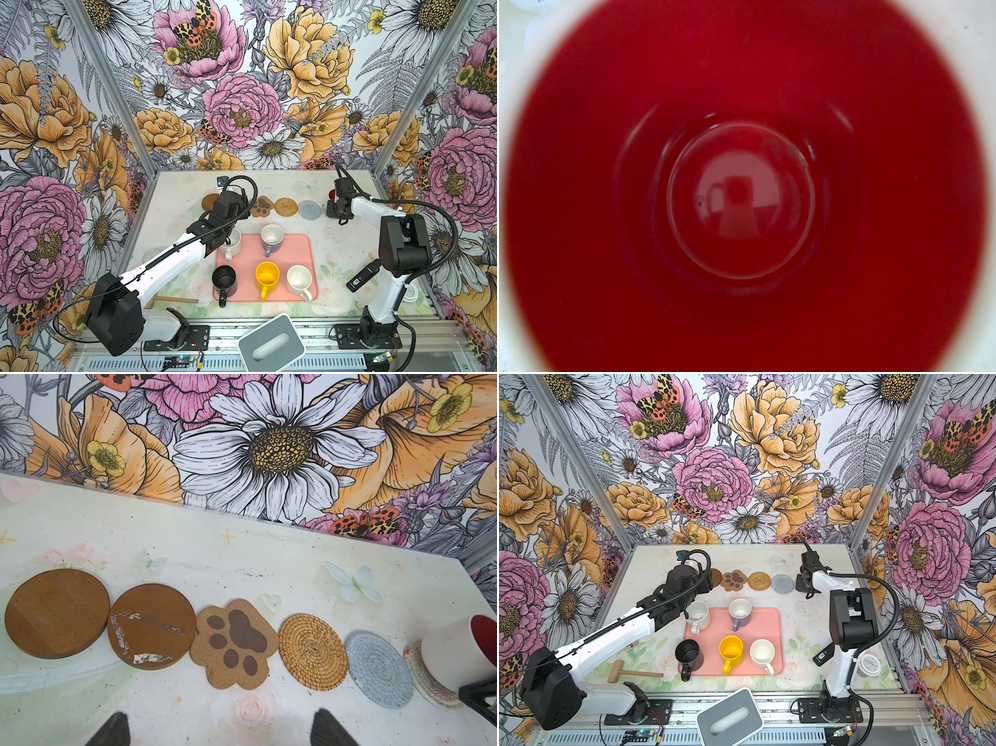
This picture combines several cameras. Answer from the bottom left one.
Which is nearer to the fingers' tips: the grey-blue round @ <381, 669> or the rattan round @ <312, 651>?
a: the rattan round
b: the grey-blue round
a: the rattan round
